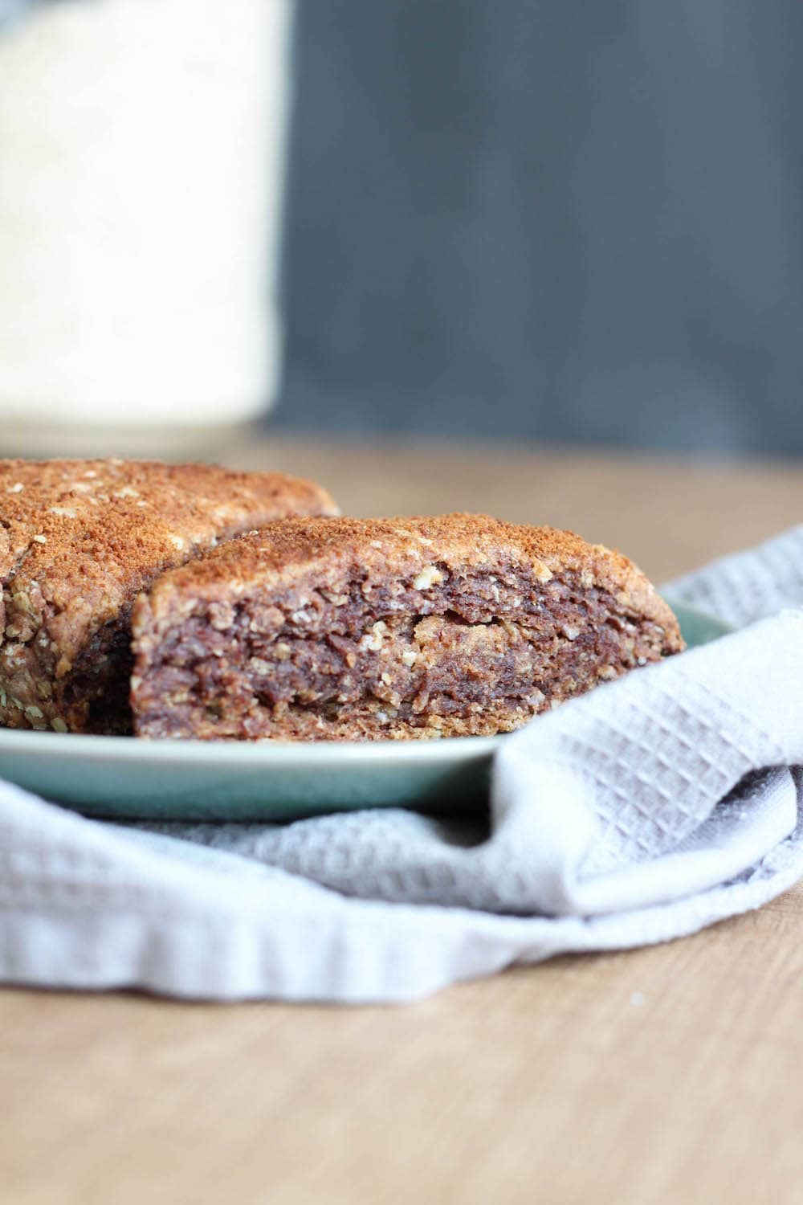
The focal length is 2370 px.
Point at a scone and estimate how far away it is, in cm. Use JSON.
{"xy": [387, 631], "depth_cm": 42.2}
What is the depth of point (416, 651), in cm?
42.6
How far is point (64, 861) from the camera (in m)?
0.369
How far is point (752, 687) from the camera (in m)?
0.409
